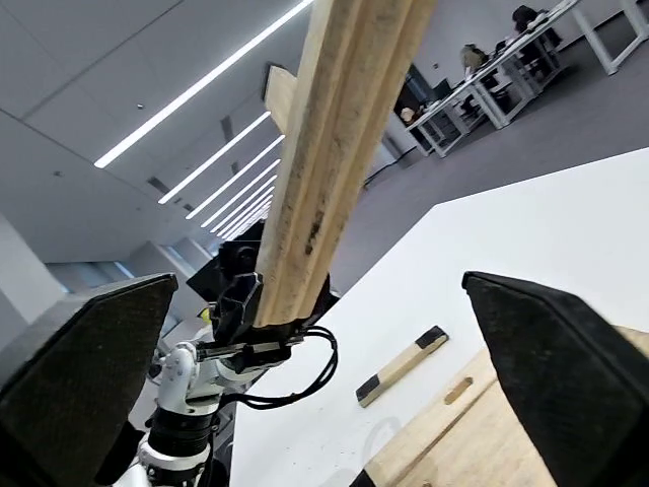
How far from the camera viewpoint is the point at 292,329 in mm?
266

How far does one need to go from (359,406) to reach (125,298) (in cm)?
38.2

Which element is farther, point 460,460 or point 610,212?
point 610,212

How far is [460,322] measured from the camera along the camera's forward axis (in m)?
0.38

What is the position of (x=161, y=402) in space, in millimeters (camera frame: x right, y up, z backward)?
(-161, -141, -313)

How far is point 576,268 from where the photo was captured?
310mm

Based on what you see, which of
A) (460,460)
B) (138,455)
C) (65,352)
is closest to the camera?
(65,352)

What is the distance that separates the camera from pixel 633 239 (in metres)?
0.28

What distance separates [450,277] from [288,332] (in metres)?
0.31

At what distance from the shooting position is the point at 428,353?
0.37m

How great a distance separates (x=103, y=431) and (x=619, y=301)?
34.2cm

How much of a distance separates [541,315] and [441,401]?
0.24 meters

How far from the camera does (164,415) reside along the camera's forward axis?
310 millimetres

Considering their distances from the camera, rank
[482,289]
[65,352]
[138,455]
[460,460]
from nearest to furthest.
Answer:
[65,352] < [482,289] < [460,460] < [138,455]

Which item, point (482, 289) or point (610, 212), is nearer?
point (482, 289)

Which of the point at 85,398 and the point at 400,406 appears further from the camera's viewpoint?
the point at 400,406

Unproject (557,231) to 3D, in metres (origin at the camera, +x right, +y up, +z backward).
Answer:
(0.288, 0.038, -0.376)

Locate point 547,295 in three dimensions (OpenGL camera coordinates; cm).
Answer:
(4.7, -0.7, -6.4)

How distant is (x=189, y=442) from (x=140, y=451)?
52mm

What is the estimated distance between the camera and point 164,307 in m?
0.09

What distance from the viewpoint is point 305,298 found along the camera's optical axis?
226mm

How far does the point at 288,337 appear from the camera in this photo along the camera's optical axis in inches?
10.69

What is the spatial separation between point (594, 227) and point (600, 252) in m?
0.05
